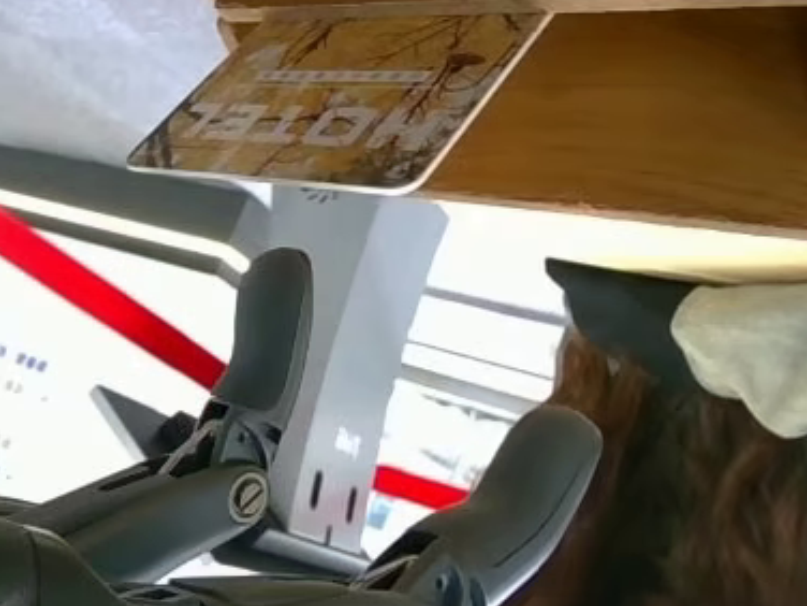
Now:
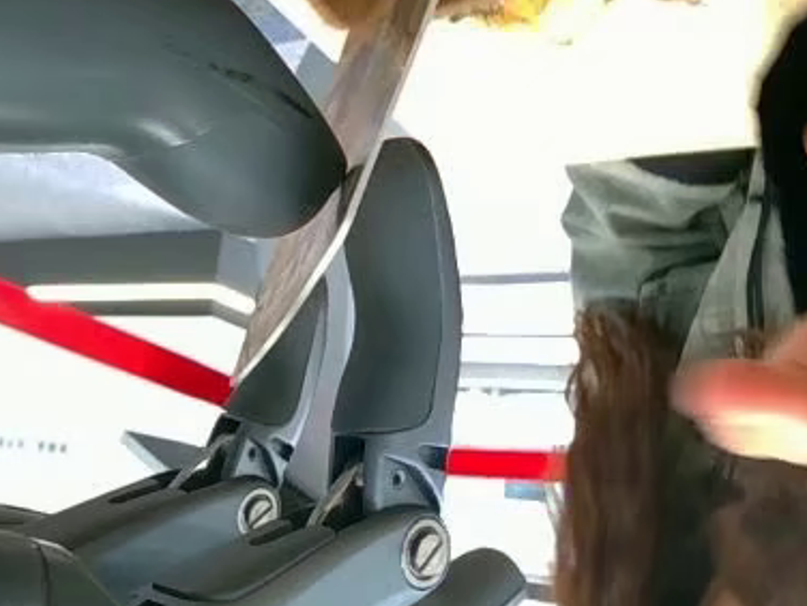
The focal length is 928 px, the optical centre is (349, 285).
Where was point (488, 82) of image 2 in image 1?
hidden
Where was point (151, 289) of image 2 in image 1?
[161, 233]
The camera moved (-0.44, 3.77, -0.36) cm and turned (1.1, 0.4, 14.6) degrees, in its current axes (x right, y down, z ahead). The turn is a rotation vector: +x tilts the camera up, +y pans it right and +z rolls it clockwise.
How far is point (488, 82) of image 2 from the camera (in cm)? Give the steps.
In image 1: hidden, so can't triangulate
Depth by eye ≈ 47.9 cm
